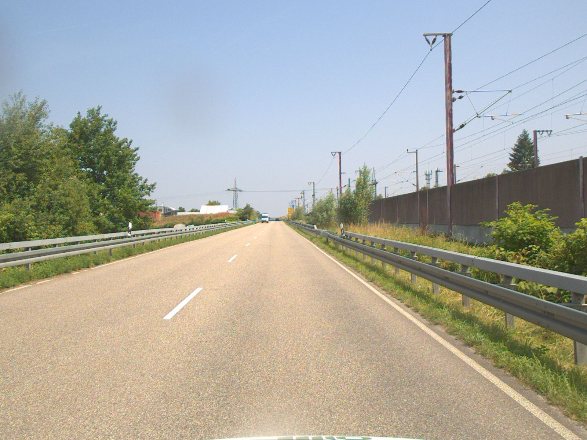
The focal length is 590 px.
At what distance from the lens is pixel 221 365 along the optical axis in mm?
6255

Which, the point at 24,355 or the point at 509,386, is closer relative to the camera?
the point at 509,386

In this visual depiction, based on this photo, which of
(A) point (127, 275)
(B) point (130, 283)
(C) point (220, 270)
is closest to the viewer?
(B) point (130, 283)

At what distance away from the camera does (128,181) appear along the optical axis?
3731 cm

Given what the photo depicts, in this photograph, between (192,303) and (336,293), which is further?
(336,293)

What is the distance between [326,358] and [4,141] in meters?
19.1

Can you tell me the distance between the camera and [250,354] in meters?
6.69

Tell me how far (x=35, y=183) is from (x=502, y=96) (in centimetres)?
2561

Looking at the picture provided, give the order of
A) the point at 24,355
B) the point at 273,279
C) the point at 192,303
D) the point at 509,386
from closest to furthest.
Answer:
the point at 509,386
the point at 24,355
the point at 192,303
the point at 273,279

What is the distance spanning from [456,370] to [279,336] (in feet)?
8.34

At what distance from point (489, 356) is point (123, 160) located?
107 feet

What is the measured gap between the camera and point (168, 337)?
7657mm

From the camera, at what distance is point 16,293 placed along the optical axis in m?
12.3

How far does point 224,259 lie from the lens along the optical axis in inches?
864

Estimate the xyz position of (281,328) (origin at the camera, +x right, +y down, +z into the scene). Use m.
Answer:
(-0.17, 1.47, 8.45)

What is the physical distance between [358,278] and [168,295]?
5596 mm

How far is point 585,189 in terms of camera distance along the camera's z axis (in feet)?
63.2

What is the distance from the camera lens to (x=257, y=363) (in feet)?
20.9

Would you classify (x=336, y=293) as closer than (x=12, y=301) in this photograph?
No

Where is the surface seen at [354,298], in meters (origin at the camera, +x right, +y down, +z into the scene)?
(1.21, 1.47, 11.65)

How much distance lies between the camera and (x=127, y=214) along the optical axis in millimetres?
36029

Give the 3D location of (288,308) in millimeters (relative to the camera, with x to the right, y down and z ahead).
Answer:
(-78, 1470, 10288)

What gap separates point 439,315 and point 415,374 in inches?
131
